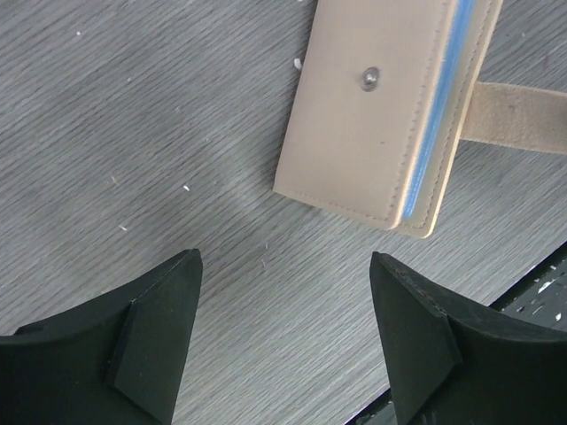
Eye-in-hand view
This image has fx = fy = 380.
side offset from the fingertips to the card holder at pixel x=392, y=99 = right 4 cm
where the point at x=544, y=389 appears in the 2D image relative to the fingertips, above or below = below
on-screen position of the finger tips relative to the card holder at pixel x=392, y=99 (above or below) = below
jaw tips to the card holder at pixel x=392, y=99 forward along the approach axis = 4 cm
